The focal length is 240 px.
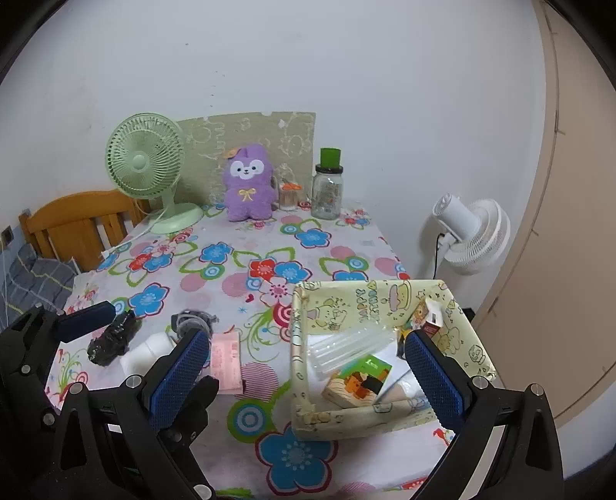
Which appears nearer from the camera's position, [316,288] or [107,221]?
[316,288]

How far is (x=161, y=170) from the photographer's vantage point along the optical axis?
437mm

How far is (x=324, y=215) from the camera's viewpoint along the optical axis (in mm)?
624

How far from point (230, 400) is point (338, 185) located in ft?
1.747

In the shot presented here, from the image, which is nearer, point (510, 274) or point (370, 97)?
point (370, 97)

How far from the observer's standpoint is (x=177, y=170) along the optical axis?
0.467m

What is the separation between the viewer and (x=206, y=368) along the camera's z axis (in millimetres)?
269

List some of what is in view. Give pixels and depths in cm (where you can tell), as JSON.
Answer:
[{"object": "yellow cartoon-print fabric box", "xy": [301, 344], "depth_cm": 20.2}, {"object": "white soft pack", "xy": [402, 385], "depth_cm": 23.2}, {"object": "clear plastic bag", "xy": [354, 344]}, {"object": "white floor fan", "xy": [474, 231], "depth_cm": 62.3}, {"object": "small carton", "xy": [427, 319], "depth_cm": 24.1}]

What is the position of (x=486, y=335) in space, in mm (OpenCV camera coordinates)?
(1066, 429, 1062)

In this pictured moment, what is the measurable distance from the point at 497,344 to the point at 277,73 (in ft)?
5.203

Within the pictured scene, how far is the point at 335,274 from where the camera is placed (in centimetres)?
44.1

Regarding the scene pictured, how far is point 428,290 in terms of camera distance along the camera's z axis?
28.0 centimetres

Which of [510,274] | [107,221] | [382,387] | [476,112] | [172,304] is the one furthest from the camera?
[510,274]

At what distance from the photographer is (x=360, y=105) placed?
57.5 cm

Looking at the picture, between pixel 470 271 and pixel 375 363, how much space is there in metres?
0.599

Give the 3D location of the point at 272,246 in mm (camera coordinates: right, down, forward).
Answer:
(-73, -38, 514)

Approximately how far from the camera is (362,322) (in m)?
0.296

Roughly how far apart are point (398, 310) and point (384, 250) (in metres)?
0.251
